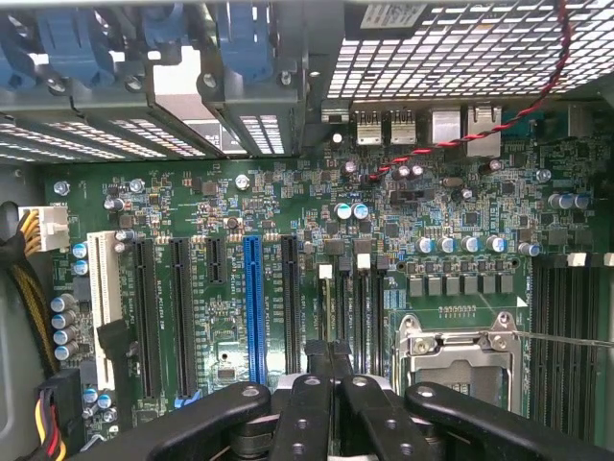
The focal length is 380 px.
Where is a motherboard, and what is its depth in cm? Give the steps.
Position in the image: (228, 263)
Opposite edges: (63, 299), (532, 273)
Span in pixels = √((532 - 63)² + (299 - 273)²) = 470 px
True span ≈ 27.0 cm
Distance from the camera = focal length · true span / span in pixels = 380 · 27.0 / 470 = 21.8 cm
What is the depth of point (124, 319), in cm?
20.3
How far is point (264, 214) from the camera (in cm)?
21.4
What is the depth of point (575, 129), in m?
0.190
